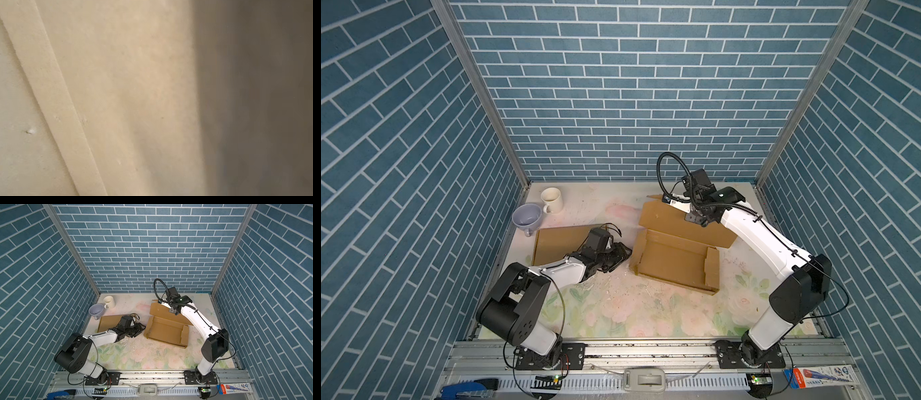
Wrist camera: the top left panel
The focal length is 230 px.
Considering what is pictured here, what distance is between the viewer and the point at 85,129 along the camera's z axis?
20.4cm

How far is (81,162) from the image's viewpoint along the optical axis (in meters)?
0.24

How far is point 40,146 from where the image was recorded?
26.8 centimetres

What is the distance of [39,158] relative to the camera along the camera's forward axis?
10.64 inches

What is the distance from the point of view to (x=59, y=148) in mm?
273

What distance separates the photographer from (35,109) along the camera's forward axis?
0.26 meters
